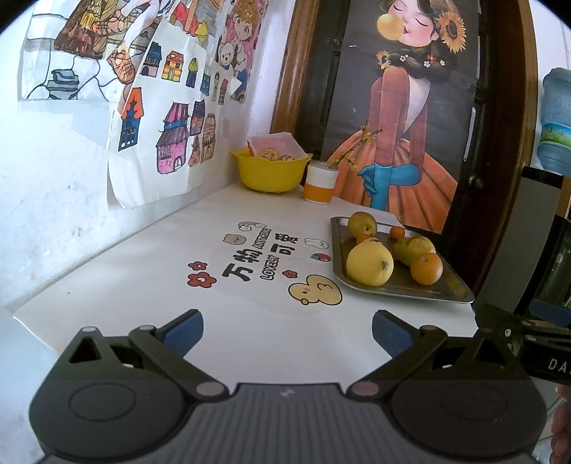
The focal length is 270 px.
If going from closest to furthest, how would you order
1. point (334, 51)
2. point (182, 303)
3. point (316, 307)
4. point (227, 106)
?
1. point (182, 303)
2. point (316, 307)
3. point (227, 106)
4. point (334, 51)

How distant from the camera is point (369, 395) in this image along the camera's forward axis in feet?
0.182

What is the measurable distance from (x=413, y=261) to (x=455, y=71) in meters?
0.991

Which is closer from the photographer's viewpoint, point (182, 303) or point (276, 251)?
point (182, 303)

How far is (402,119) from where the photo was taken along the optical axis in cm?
86.7

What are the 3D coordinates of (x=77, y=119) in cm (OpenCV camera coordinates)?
(-20.3, -12.4, 17.1)

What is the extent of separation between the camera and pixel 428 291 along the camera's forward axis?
324 mm

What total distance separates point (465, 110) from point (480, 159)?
0.219 metres

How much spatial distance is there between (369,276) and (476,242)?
925mm

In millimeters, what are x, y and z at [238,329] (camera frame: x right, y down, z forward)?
(-40, 68, 210)

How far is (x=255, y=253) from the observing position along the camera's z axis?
0.347m

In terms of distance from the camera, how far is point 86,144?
19.6 cm

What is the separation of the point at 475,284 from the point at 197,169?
41.31 inches

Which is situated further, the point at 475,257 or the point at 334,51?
the point at 475,257

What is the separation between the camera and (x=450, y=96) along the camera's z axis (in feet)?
2.598

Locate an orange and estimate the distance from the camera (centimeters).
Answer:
(425, 268), 32.3 centimeters

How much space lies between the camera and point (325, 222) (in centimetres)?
54.0

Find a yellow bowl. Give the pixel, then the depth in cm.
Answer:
[269, 173], 62.0 cm

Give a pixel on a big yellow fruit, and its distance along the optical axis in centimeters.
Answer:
(369, 263), 28.3 centimeters

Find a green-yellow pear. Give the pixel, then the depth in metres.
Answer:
(413, 247), 0.365 metres

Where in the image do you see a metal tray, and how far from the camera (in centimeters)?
(442, 293), 30.9 centimeters

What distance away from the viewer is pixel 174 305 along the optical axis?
216mm
